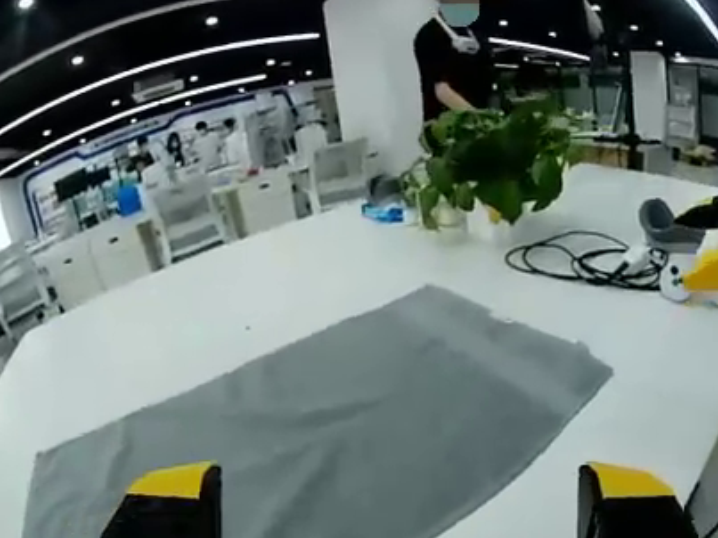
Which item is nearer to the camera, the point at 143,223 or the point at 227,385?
the point at 227,385

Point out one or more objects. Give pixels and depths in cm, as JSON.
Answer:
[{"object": "grey towel", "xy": [312, 444], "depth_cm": 34.9}, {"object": "white table", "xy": [268, 284], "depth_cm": 76.9}, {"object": "masked person", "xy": [455, 43], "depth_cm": 156.5}]

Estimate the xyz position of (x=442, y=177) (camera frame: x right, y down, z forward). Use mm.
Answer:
(164, -186, 733)

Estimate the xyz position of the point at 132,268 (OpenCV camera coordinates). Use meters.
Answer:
(-1.634, -0.038, 2.363)

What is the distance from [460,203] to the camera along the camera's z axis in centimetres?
70.9

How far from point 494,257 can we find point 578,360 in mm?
337

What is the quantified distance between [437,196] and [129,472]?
28.63 inches

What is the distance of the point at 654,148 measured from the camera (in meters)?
2.255

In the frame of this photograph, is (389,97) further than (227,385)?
Yes

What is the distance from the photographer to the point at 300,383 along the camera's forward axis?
0.447 meters

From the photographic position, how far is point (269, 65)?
19.765ft

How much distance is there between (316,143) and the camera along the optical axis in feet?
11.022

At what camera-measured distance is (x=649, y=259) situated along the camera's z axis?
51.7 cm

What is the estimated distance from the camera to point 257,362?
0.507m

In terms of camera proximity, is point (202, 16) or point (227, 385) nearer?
point (227, 385)

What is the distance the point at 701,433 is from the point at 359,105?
12.753 ft

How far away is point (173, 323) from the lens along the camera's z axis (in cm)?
67.6

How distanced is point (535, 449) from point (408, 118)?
10.931 feet
